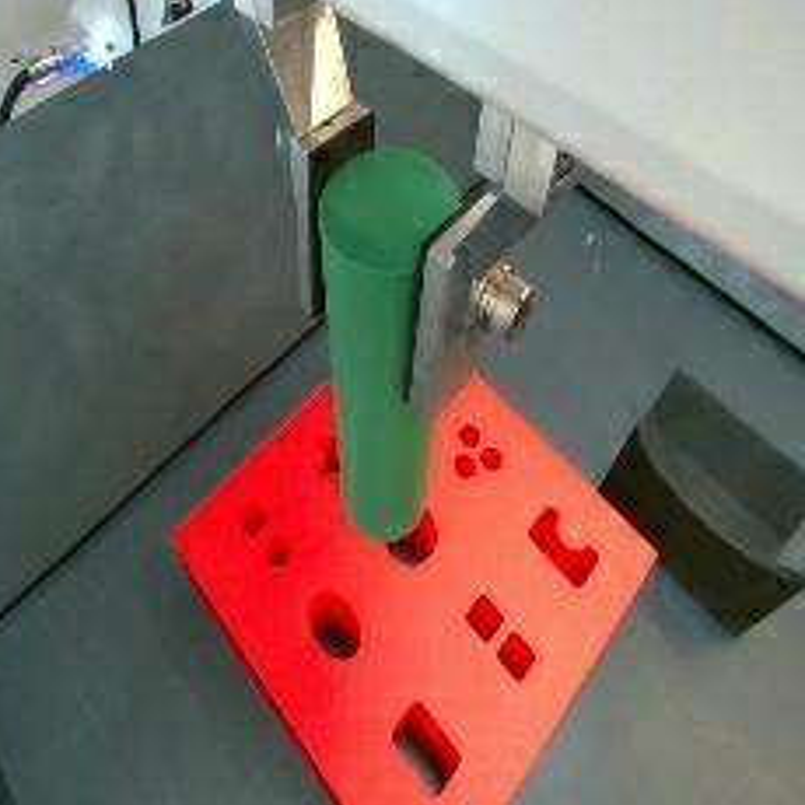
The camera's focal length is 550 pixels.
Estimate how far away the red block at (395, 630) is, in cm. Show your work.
True span ~ 22.9 cm
Edge pixels: (292, 734), (564, 462)
Apparent span = sqrt((564 - 292)**2 + (734 - 462)**2) = 385 px
Distance from the camera = focal length * true span / apparent span = 550 * 22.9 / 385 = 32.7 cm
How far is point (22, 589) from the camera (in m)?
0.387
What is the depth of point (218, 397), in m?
0.449
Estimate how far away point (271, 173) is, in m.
0.455
